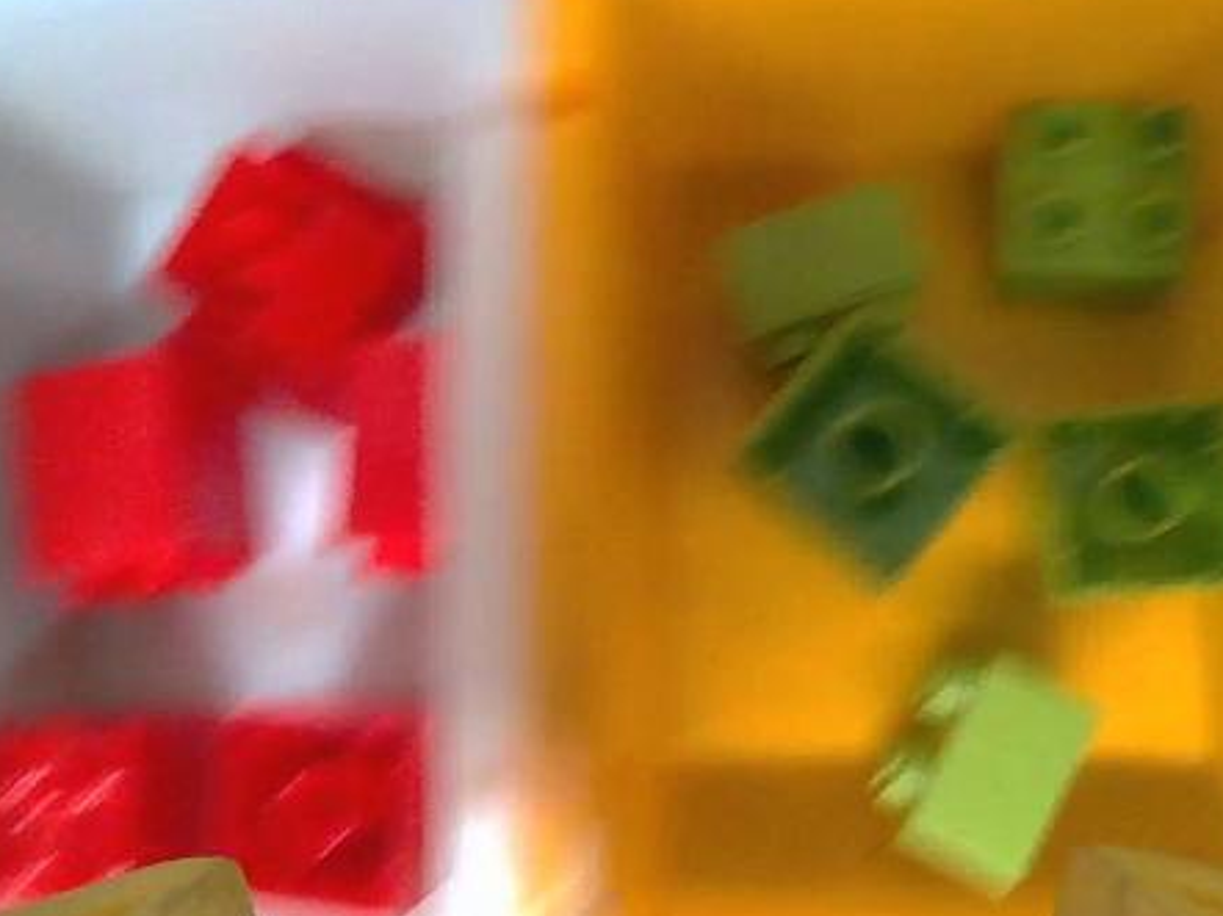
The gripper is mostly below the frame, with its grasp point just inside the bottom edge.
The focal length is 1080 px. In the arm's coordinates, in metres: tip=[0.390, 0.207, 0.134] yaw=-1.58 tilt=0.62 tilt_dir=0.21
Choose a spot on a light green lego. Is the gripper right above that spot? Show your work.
Light green lego: at (839, 255)
Spot straight below the gripper: (741, 775)
Gap right in the image: about 0.022 m
Gap up in the image: about 0.088 m
Image right, in the arm's axes = (cos(yaw), sin(yaw)) = (cos(-1.58), sin(-1.58)) = (-0.009, -1.000)
Image up, in the arm's axes = (-sin(yaw), cos(yaw)) = (1.000, -0.009)
Move = gap right * image right + gap up * image up = 0.022 * (-0.009, -1.000) + 0.088 * (1.000, -0.009) = (0.088, -0.023) m
New position = tip + move = (0.390, 0.207) + (0.088, -0.023) = (0.478, 0.184) m
Distance to move = sqrt(0.088^2 + (-0.023)^2) = 0.091 m
Lined up (within 0.02 m)? 0.091 >= 0.02, so no
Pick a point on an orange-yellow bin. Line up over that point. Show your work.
Orange-yellow bin: at (784, 23)
Spot straight below the gripper: (741, 775)
Gap right in the image: about 0.015 m
Gap up in the image: about 0.118 m
Image right, in the arm's axes = (cos(yaw), sin(yaw)) = (cos(-1.58), sin(-1.58)) = (-0.009, -1.000)
Image up, in the arm's axes = (-sin(yaw), cos(yaw)) = (1.000, -0.009)
Move = gap right * image right + gap up * image up = 0.015 * (-0.009, -1.000) + 0.118 * (1.000, -0.009) = (0.118, -0.016) m
New position = tip + move = (0.390, 0.207) + (0.118, -0.016) = (0.508, 0.191) m
Distance to move = sqrt(0.118^2 + (-0.016)^2) = 0.119 m
Lined up already (within 0.02 m)? 0.119 >= 0.02, so no
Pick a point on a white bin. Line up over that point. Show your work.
White bin: at (4, 103)
Spot straight below the gripper: (741, 775)
Gap right in the image: about -0.123 m
Gap up in the image: about 0.122 m
Image right, in the arm's axes = (cos(yaw), sin(yaw)) = (cos(-1.58), sin(-1.58)) = (-0.009, -1.000)
Image up, in the arm's axes = (-sin(yaw), cos(yaw)) = (1.000, -0.009)
Move = gap right * image right + gap up * image up = -0.123 * (-0.009, -1.000) + 0.122 * (1.000, -0.009) = (0.123, 0.122) m
New position = tip + move = (0.390, 0.207) + (0.123, 0.122) = (0.513, 0.329) m
Distance to move = sqrt(0.123^2 + 0.122^2) = 0.173 m
Lined up already (within 0.02 m)? 0.173 >= 0.02, so no
